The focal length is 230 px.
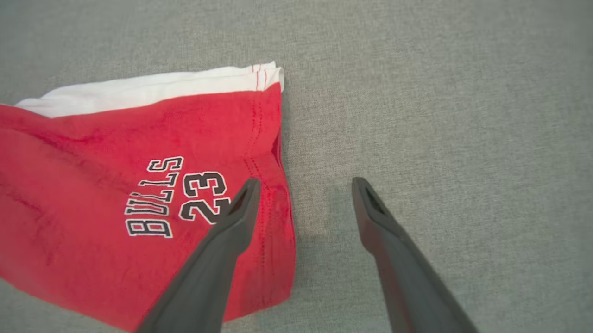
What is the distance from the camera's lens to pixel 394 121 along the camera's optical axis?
0.156 meters

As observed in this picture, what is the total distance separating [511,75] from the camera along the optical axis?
15.5 centimetres

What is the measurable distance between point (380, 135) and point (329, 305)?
0.117 metres

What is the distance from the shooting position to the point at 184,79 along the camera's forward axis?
157 mm

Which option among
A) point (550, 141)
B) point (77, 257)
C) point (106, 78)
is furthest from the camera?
point (106, 78)

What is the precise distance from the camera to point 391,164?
6.01 inches

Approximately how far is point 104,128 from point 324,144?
0.499 ft

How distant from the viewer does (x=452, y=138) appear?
0.499 ft

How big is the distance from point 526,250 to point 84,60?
367mm

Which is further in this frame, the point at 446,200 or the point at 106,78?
the point at 106,78

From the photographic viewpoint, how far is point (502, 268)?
14.3 centimetres

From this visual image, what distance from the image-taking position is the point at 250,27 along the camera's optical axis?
6.96 inches

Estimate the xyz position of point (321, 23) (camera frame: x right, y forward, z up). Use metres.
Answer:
(0.019, 0.172, 0.109)

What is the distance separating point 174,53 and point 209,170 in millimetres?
106

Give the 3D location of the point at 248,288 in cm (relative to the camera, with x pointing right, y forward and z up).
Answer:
(-2.6, 12.4, -6.7)

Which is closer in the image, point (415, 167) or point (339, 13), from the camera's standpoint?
point (415, 167)

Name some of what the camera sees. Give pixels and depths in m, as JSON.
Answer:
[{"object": "shorts", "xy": [92, 185], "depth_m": 0.139}]

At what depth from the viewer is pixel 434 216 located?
0.148m
